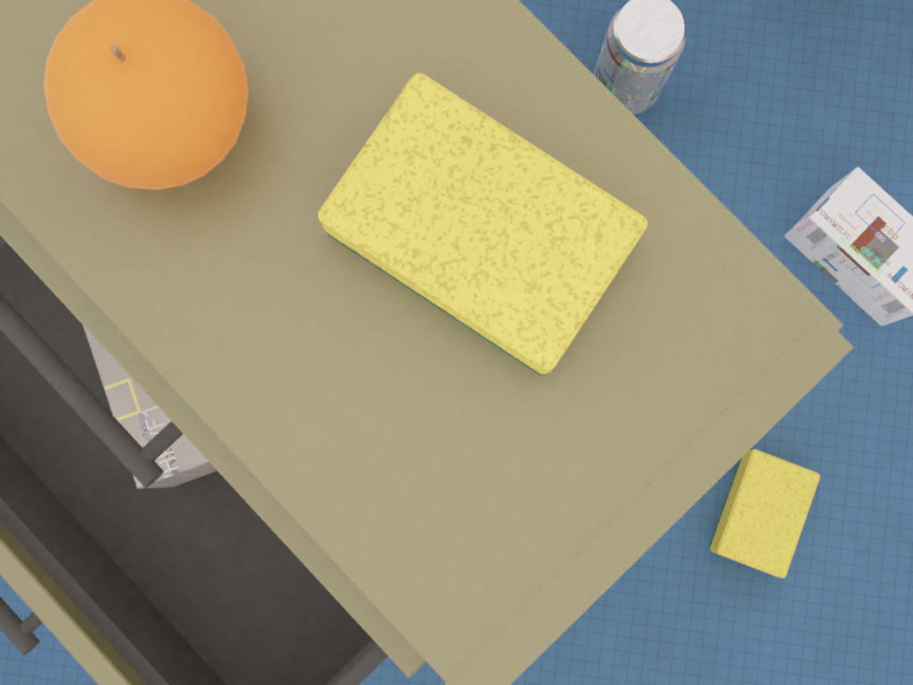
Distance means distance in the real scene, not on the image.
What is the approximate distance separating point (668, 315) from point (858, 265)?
627mm

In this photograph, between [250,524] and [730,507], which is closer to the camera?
[250,524]

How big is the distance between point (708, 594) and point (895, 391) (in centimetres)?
25.7

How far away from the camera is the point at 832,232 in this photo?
1.012 m

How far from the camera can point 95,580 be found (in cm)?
62.4

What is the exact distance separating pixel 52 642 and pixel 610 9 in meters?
0.789

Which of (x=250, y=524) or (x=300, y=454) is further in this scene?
(x=250, y=524)

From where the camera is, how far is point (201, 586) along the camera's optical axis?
676 millimetres

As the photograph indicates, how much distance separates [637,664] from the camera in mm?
1048

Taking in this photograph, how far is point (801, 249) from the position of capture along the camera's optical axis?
1085mm

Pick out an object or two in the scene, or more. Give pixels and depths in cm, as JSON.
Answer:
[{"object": "sponge", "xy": [481, 224], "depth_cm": 42.5}]

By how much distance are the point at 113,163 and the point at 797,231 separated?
2.567ft

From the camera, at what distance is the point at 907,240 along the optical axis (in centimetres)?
101.1

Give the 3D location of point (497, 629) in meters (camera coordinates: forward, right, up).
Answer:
(0.437, 0.015, -0.108)

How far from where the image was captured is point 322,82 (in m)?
0.461

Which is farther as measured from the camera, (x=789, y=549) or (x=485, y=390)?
(x=789, y=549)

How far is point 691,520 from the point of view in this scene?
1.063m

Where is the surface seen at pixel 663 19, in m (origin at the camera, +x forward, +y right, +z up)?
(0.971, 0.174, 0.271)
